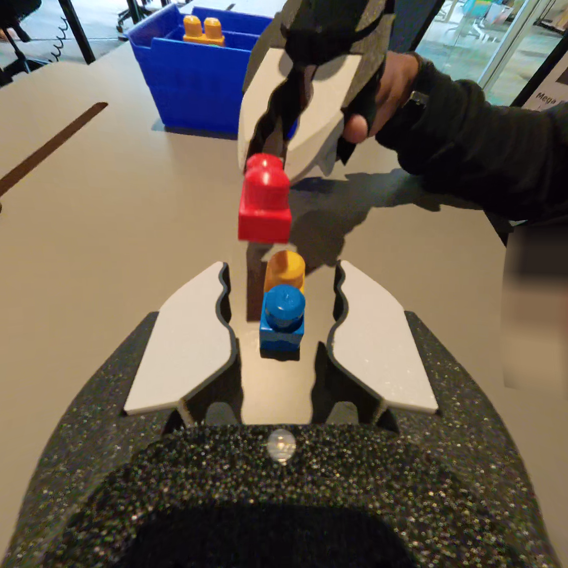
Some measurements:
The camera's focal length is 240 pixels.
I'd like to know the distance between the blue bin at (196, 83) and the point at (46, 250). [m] 0.283 m
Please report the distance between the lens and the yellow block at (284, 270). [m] 0.170 m
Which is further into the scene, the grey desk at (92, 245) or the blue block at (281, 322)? The grey desk
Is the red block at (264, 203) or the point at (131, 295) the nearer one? The red block at (264, 203)
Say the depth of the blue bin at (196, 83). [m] 0.326 m
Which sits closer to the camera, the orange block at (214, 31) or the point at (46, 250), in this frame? The point at (46, 250)
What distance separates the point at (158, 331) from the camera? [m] 0.082 m
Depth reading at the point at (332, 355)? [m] 0.075 m
